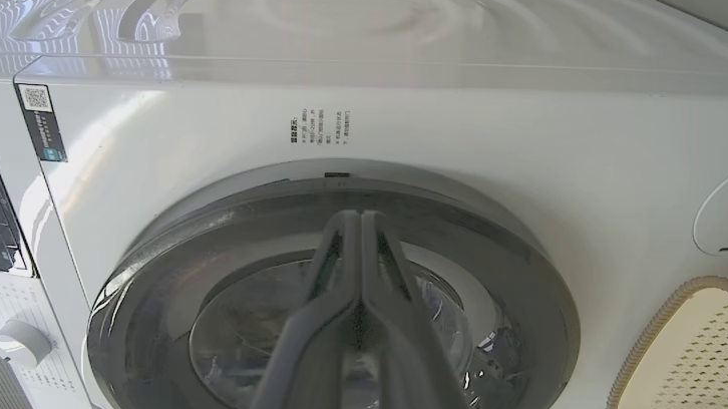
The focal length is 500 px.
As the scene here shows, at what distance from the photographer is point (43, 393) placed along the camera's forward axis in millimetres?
554

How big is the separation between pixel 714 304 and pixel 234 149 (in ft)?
1.430

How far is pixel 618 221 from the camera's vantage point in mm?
434

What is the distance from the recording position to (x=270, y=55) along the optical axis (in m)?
0.384

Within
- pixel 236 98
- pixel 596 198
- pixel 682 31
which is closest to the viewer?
pixel 236 98

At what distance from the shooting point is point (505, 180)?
40.4cm

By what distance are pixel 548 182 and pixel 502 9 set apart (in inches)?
9.53

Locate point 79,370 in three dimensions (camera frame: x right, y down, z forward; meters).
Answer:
(-0.300, 0.176, 0.527)

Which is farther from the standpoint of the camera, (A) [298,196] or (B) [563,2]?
(B) [563,2]

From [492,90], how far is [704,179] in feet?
0.674

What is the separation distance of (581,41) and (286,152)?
303 mm

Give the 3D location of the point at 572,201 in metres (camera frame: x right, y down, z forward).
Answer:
(0.175, -0.003, 0.420)

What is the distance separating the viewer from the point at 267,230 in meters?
0.374

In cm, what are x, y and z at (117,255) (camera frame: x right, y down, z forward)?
(-21.6, 4.5, 43.2)

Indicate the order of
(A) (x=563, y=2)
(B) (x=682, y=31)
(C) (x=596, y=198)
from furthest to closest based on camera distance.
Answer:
(A) (x=563, y=2), (B) (x=682, y=31), (C) (x=596, y=198)

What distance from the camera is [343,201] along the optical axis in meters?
0.357

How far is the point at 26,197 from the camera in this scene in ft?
1.294

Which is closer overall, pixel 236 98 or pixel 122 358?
pixel 236 98

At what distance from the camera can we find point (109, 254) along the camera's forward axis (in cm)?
43.1

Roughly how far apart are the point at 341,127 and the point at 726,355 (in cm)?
44.4

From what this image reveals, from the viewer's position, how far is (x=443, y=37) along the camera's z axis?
0.444 meters

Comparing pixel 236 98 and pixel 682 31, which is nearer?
pixel 236 98

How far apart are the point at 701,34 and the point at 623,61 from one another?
161 mm
